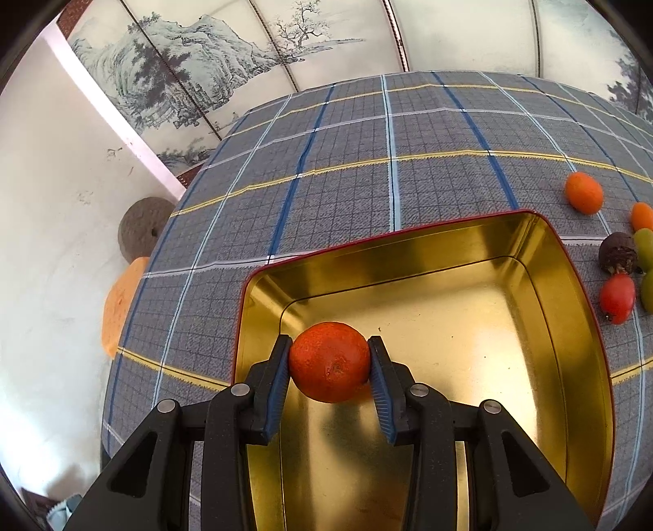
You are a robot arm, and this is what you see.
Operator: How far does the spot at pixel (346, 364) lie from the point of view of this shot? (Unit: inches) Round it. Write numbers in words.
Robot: Four inches
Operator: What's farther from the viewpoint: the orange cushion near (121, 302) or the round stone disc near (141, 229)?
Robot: The round stone disc
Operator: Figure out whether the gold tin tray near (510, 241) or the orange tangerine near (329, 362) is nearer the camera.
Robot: The orange tangerine
